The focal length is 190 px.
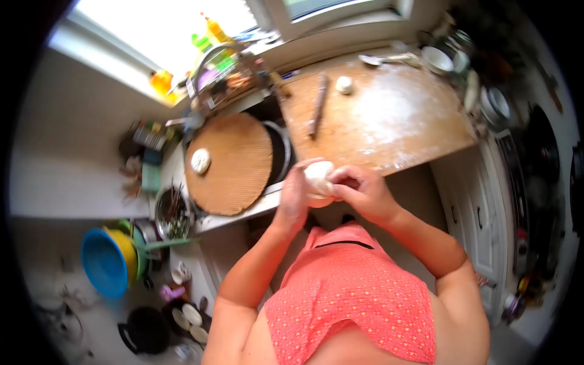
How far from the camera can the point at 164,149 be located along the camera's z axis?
86.0 centimetres

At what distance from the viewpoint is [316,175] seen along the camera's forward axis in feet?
1.078

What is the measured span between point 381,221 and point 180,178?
0.877m

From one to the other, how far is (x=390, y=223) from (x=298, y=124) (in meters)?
0.487

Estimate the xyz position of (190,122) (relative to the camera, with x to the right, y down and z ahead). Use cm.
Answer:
(-46.0, -29.6, 69.2)

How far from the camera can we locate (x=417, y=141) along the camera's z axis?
1.806 feet

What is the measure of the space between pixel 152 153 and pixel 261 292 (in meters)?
0.920

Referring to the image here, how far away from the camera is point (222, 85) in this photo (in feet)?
1.910

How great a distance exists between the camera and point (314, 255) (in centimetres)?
40.0

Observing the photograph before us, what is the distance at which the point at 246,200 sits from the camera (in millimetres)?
691

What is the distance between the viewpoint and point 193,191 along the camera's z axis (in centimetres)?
76.0

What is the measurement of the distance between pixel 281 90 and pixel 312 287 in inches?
25.47

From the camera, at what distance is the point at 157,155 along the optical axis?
0.797m

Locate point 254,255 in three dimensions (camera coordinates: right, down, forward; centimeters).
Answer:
(-7.8, 12.1, 32.9)

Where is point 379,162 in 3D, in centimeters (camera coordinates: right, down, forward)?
(27.4, -9.2, 57.4)

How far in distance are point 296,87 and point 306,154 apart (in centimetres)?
27.5

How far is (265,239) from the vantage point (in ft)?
1.097
